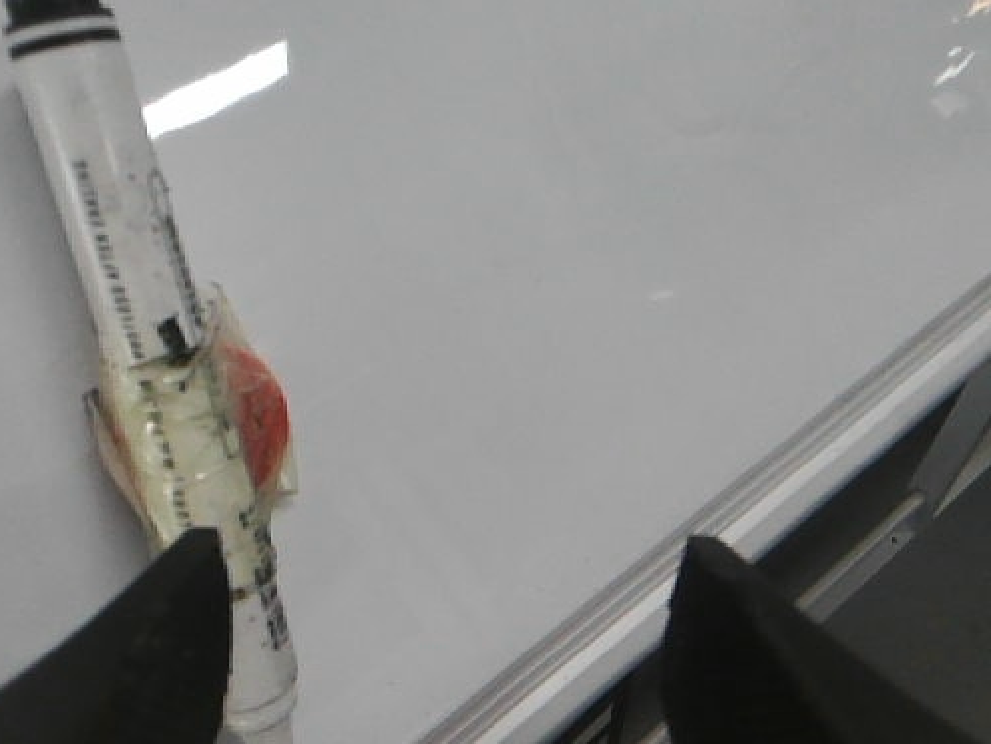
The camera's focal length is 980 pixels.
To line the gripper up with the white marker, it should move 42 millimetres left and 3 millimetres up.
The white marker lies ahead of the gripper tips, along the gripper axis, by 38 millimetres.
